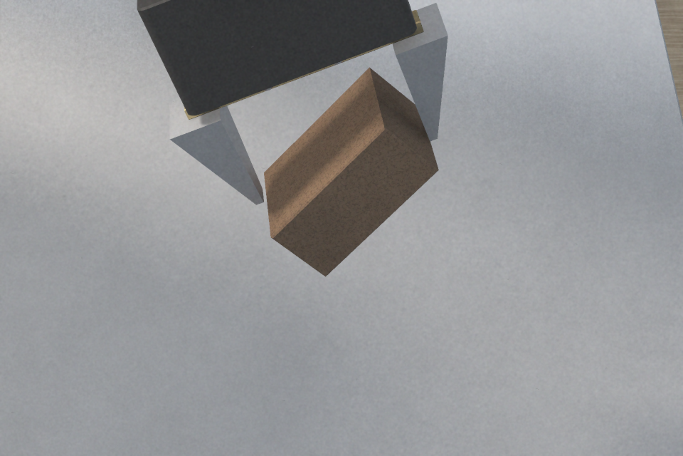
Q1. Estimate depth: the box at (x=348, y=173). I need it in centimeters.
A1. 71.0 centimetres.

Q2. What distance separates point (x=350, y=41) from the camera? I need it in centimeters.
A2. 68.9 centimetres.

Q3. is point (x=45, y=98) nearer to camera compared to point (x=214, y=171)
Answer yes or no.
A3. No.

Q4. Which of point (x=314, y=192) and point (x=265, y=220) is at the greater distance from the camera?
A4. Point (x=265, y=220).

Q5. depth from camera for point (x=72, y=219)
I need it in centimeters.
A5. 91.4 centimetres.

